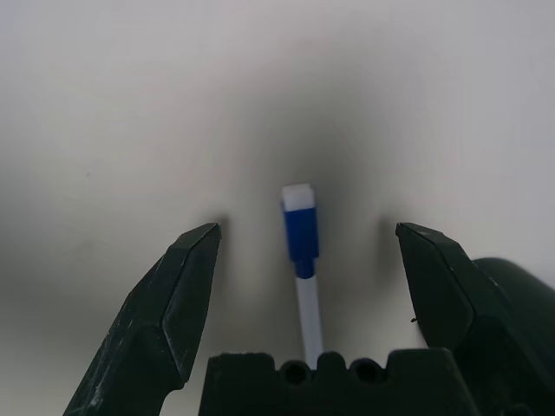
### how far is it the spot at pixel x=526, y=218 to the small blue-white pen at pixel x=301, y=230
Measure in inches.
4.3 in.

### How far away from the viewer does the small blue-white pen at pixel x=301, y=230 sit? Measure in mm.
139 mm.

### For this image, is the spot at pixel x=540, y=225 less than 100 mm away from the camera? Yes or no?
No.

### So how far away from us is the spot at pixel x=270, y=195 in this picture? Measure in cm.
14.2 cm.

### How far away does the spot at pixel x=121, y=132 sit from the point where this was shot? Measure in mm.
125 mm.

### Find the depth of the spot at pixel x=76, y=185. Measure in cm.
13.1 cm.

